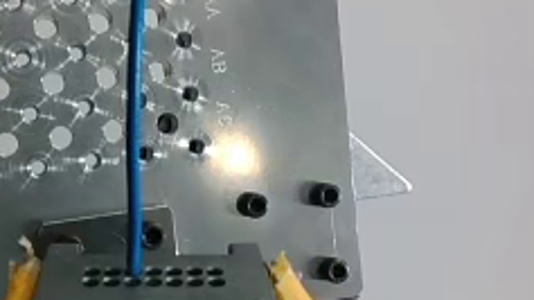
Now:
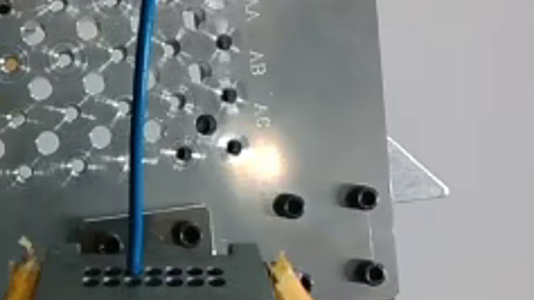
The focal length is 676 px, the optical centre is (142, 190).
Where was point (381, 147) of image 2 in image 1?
[343, 144]
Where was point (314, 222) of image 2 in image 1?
[277, 220]
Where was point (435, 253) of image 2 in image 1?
[399, 248]
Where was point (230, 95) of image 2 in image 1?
[192, 94]
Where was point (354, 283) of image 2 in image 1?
[318, 280]
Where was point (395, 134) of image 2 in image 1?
[358, 130]
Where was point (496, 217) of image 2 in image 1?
[459, 211]
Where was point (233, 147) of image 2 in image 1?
[195, 146]
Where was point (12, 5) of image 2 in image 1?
out of view
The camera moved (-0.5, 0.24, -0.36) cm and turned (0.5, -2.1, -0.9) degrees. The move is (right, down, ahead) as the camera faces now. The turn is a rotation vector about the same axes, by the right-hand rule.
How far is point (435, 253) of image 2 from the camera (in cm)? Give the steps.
Match in image 1: (399, 248)
Lens distortion: small
Corrected for the turn = (399, 248) rotated by (-0.5, 2.1, 0.9) degrees = (427, 259)
Disparity in x = 427 − 435 = -8 px, too small to triangulate
Depth by eye ≈ 30.8 cm
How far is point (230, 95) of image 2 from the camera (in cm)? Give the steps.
Match in image 1: (192, 94)
Lens distortion: small
Corrected for the turn = (192, 94) rotated by (-0.5, 2.1, 0.9) degrees = (218, 101)
Disparity in x = 218 − 230 = -12 px
Pixels from centre = 218 − 142 = 76 px
Depth = (focal length × move right − pixels from centre × move ahead) / disparity = (676 × (-0.5) − 76 × (-0.36)) / (-12) = (-338 − (-27.36)) / (-12) = -310.64 / (-12) = 25.9 cm
